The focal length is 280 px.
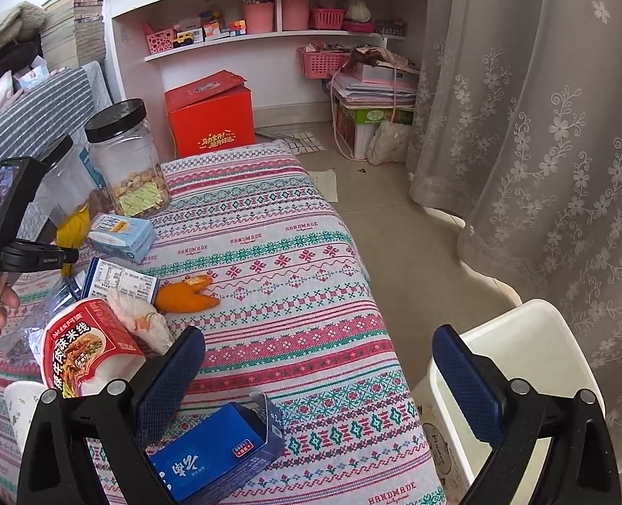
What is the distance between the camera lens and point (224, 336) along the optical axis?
25.5 cm

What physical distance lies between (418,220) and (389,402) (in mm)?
628

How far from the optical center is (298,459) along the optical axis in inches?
7.10

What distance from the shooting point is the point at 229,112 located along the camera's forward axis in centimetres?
73.6

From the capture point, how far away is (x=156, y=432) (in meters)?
0.06

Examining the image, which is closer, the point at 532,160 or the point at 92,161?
the point at 92,161

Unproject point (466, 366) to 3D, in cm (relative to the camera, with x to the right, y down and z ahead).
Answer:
(4.9, 3.7, 7.4)

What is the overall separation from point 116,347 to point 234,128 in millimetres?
773

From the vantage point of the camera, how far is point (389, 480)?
0.532 ft

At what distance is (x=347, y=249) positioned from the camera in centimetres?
33.1

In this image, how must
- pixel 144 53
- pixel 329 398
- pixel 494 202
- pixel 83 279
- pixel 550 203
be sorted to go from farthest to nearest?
pixel 144 53, pixel 494 202, pixel 550 203, pixel 83 279, pixel 329 398

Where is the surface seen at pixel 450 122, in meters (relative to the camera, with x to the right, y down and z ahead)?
(0.322, -0.305, 0.543)

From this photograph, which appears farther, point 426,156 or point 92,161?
point 426,156

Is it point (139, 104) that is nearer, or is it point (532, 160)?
point (139, 104)

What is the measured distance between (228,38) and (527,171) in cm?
94.6

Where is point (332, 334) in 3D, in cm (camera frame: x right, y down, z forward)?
(2.0, 7.8, 25.7)

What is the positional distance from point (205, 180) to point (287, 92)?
867 mm

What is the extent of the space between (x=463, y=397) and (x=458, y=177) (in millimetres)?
686

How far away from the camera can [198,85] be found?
2.643 feet

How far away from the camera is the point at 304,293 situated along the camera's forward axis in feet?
0.94

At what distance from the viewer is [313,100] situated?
111.2 cm

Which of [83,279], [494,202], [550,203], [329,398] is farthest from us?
[494,202]

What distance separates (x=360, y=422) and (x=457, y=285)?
511 mm
